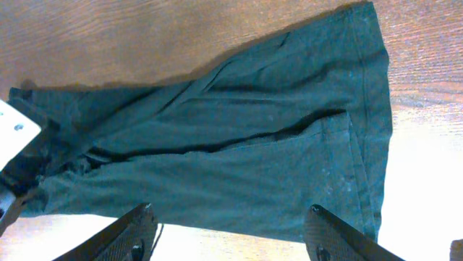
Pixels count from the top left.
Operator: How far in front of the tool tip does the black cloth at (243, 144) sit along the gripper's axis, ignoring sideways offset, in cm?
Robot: 17.8
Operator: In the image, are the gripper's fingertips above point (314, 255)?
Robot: yes
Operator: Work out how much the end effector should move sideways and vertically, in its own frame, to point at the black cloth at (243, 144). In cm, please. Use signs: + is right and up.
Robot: [+1.6, -6.2]
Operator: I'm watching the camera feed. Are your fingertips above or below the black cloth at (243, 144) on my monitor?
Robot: below
